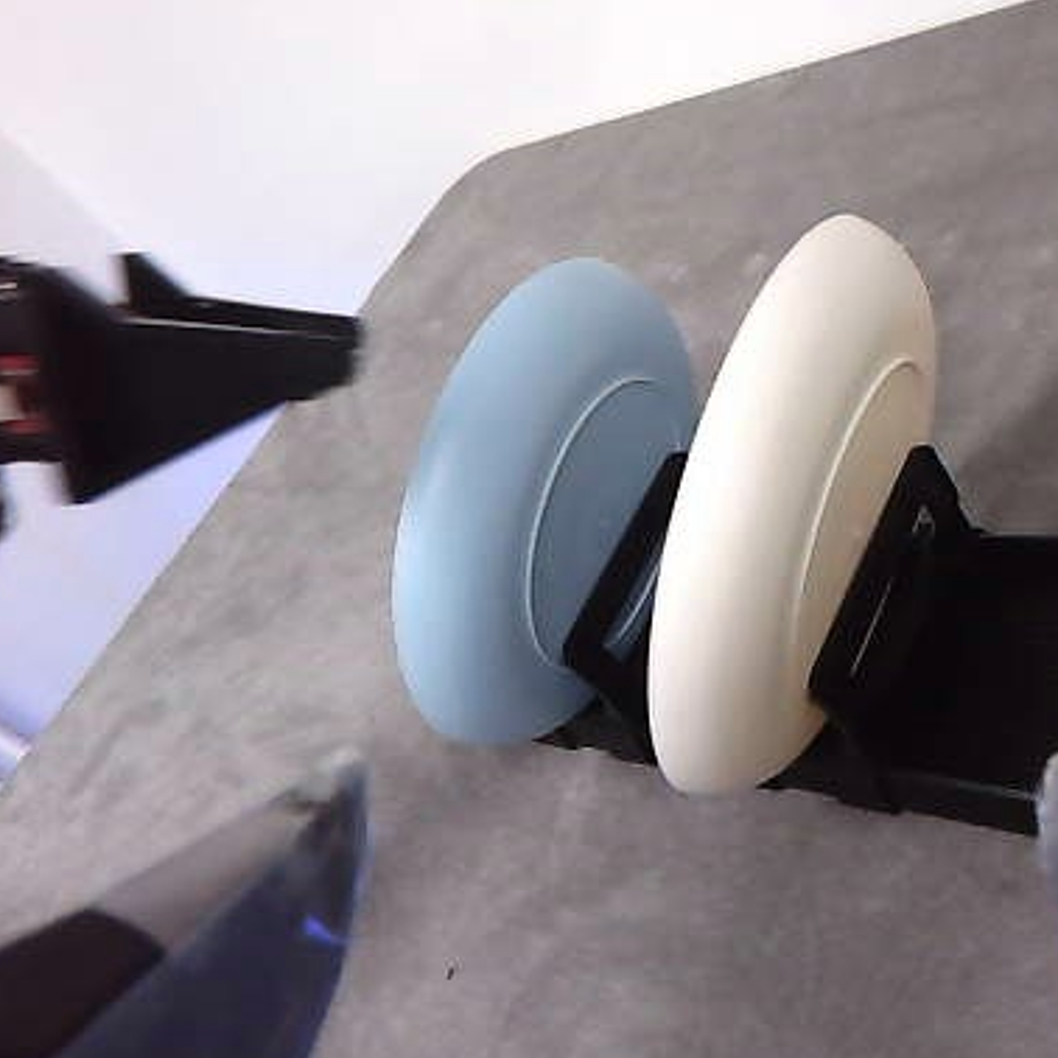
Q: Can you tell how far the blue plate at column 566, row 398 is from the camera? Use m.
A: 0.452 meters.
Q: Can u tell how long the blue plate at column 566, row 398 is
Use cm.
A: 18.4 centimeters.
